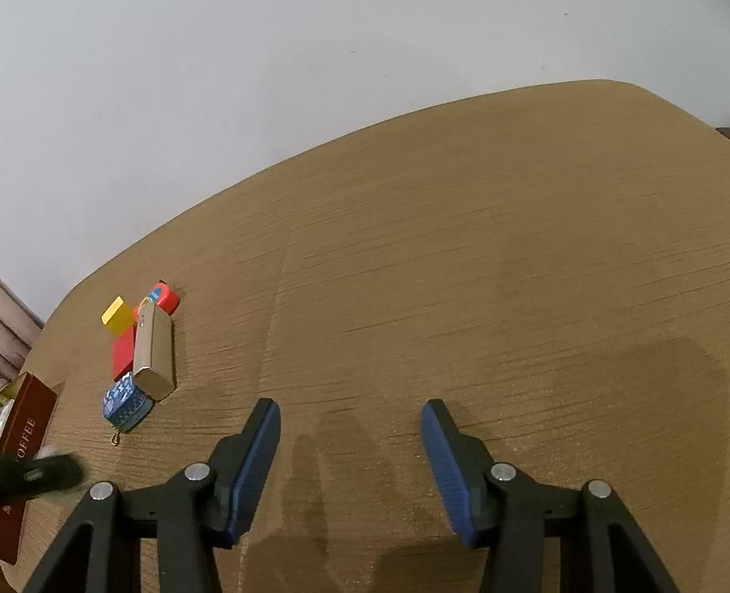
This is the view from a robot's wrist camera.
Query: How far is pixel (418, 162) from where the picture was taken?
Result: 299 mm.
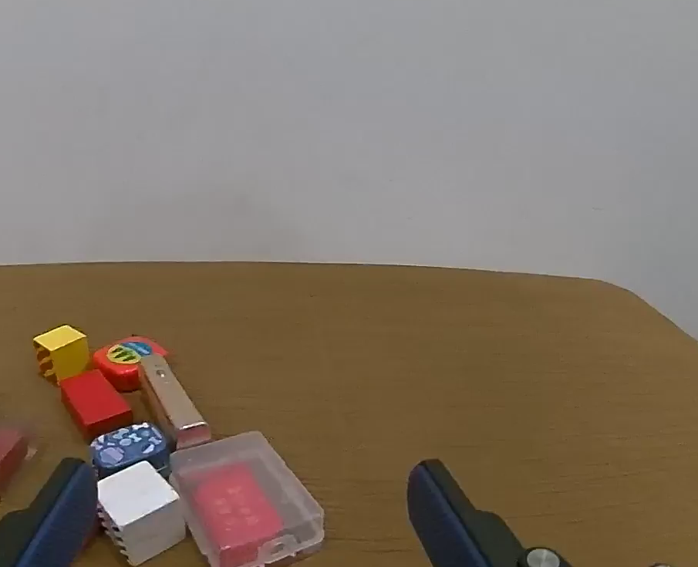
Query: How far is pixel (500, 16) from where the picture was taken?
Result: 519 mm.
